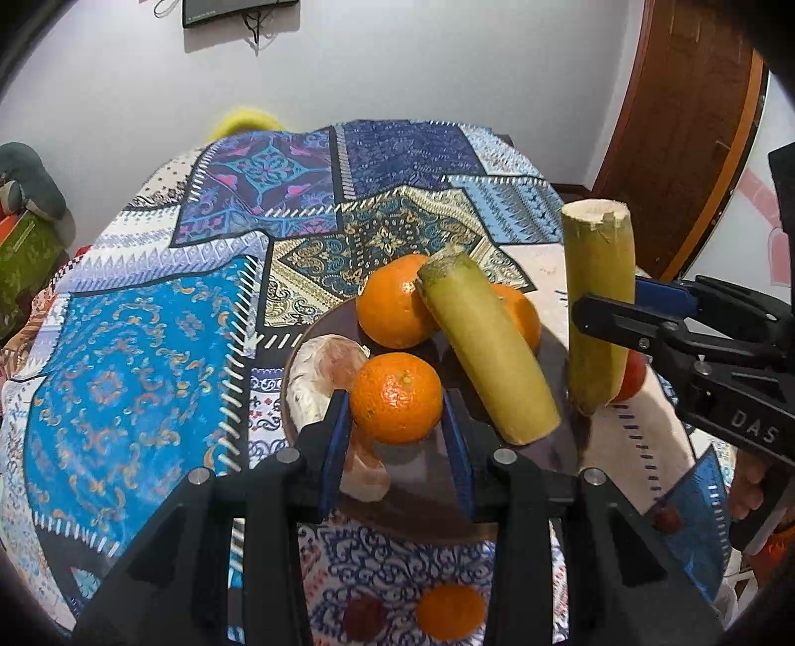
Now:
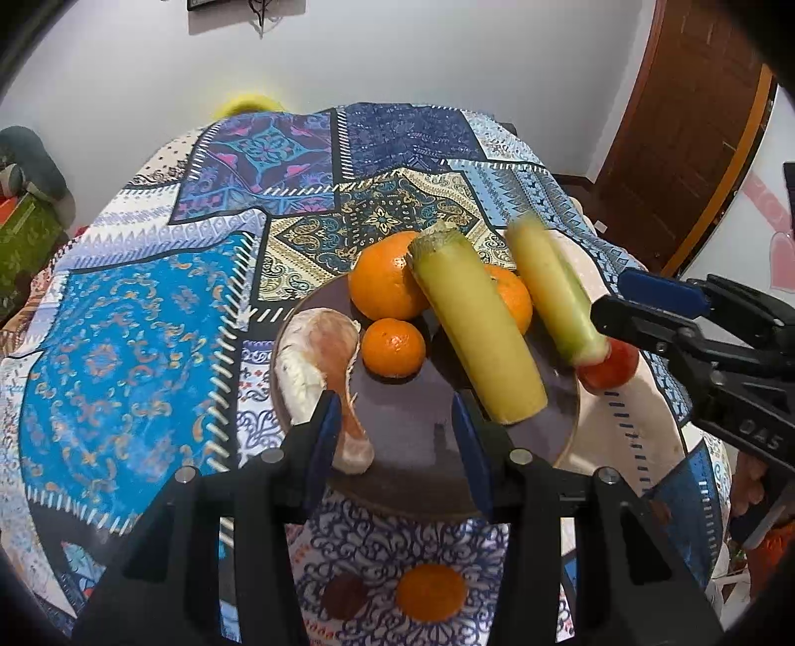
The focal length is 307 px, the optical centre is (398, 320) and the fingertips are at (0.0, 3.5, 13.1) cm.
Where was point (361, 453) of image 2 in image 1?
[377, 482]
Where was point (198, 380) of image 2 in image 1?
[208, 410]
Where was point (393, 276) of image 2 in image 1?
[402, 301]
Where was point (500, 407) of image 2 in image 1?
[513, 428]
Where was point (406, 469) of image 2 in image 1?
[422, 494]
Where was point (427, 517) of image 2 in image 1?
[444, 540]
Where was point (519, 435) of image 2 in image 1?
[534, 454]
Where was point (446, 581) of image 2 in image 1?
[465, 600]
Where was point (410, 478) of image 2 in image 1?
[426, 503]
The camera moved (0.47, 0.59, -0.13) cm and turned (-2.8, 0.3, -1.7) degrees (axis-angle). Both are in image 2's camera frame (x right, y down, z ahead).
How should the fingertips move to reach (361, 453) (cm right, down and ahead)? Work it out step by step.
In image 1: (377, 482)
Lens distortion: large, but it mostly cancels out here
Without the rotation = (377, 482) rotated by (2.8, -0.3, 1.7) degrees = (371, 463)
Shift in x = 371 - 361 = 10 px
Pixels from centre = 371 - 398 = -27 px
Depth = (focal length · move right - pixels from centre · move ahead) / shift = (307 · 0.47 - (-27) · (-0.13)) / 10 = (144.29 - 3.51) / 10 = 140.78 / 10 = 14.1 cm
Right of the camera ≈ -1.8 cm
Down from the camera ≈ 6.6 cm
Offset = (right, down, depth) - fingertips = (-1.8, 6.6, 14.1) - (0.0, 3.5, 13.1) = (-1.8, 3.1, 1.0) cm
Would the fingertips close on that exact spot? no
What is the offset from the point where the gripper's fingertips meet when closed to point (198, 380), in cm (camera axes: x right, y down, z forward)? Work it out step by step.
In image 1: (208, 410)
Lens distortion: too large to triangulate
Estimated depth ≈ 15.5 cm
Right of the camera ≈ -12.2 cm
Down from the camera ≈ 3.7 cm
Offset = (right, down, depth) - fingertips = (-12.2, 3.7, 15.5) - (0.0, 3.5, 13.1) = (-12.2, 0.2, 2.4) cm
Would the fingertips close on that exact spot? no
